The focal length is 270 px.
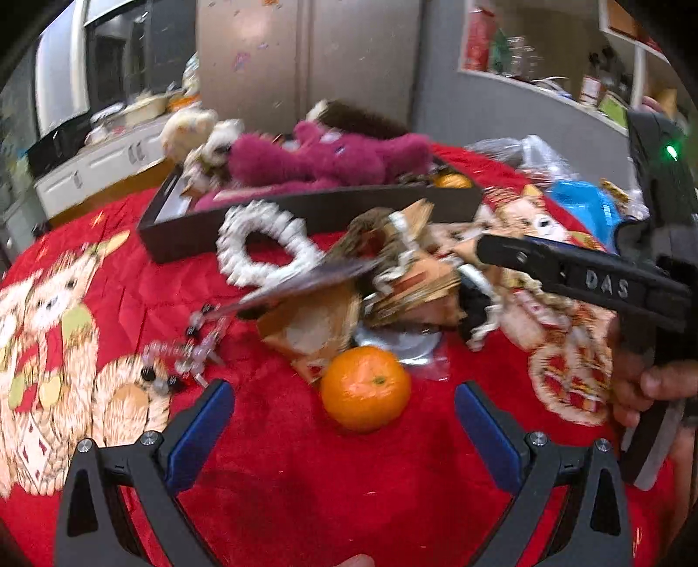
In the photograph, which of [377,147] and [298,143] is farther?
[298,143]

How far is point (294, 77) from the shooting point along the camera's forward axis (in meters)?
0.758

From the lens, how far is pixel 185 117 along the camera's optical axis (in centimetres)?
20.5

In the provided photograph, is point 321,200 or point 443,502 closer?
point 443,502

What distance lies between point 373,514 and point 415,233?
162mm

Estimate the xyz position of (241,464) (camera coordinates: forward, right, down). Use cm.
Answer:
(10.0, -4.7, 7.5)

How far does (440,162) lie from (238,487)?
0.352 m

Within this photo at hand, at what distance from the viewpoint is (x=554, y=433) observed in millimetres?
107

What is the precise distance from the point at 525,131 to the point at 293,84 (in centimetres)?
85.4

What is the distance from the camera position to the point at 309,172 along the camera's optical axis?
213 mm

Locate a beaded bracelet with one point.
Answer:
(183,362)

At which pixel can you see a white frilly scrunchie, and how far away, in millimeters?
[258, 251], 188 millimeters

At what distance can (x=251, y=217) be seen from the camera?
0.560 ft

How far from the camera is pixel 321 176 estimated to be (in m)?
0.210

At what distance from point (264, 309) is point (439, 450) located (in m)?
0.105

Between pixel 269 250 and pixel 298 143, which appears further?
pixel 298 143

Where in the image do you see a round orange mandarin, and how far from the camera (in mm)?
(365,388), 101 mm

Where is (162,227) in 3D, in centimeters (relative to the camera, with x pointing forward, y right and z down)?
(16.1, -13.5, -5.5)

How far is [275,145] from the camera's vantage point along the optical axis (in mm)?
191

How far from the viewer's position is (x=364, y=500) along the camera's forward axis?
0.093m
